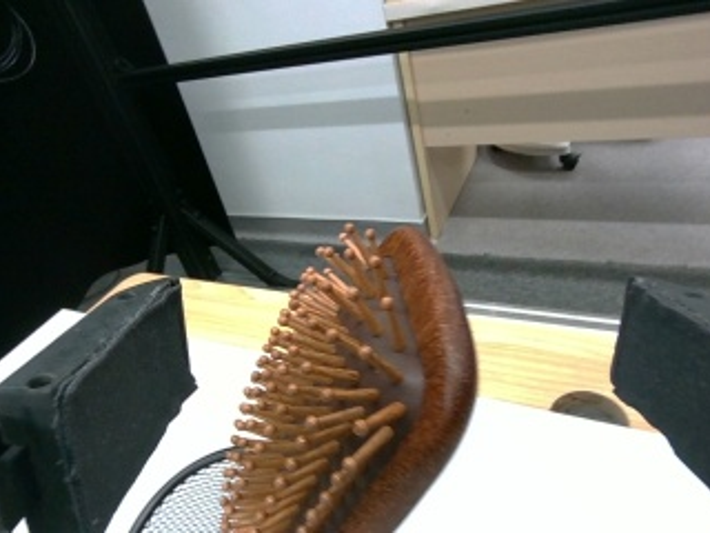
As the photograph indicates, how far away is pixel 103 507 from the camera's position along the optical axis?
7.0cm

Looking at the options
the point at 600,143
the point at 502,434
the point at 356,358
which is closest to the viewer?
the point at 356,358

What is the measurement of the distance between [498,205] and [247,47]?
3.085 feet

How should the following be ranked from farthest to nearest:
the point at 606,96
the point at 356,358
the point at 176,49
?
the point at 176,49 → the point at 606,96 → the point at 356,358

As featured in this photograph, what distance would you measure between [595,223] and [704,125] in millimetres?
431

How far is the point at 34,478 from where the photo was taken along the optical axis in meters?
0.063

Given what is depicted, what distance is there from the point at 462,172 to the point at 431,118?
0.465m

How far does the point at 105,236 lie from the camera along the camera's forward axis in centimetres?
144.0

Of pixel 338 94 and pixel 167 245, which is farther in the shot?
pixel 167 245

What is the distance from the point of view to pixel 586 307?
1214mm

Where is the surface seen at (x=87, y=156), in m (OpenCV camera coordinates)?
(-0.751, -0.309, 1.349)

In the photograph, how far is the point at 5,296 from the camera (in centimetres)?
123.9

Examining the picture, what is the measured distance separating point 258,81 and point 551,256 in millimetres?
1002

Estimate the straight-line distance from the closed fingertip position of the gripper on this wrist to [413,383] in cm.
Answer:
1.9

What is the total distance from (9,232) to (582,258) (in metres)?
1.533

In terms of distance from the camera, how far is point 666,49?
3.343 feet

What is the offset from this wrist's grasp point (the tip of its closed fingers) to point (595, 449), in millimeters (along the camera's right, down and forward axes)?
(135, 102, 175)

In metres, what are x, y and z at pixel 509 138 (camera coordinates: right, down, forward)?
(0.411, -0.340, 1.281)

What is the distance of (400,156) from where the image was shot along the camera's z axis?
1.399 meters

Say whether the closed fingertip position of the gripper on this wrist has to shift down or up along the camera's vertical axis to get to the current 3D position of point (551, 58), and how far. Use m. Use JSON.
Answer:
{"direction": "up", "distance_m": 0.493}

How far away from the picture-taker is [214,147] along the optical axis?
164.6 cm

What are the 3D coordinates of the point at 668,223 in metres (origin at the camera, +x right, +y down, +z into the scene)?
(0.916, -0.126, 1.391)

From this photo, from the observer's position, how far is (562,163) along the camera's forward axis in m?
1.754

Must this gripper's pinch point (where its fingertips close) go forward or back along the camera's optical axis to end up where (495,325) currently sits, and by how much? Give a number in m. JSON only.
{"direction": "forward", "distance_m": 0.296}

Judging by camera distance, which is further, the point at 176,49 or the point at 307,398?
the point at 176,49

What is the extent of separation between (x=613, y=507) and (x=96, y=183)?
1.479 m

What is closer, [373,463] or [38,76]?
[373,463]
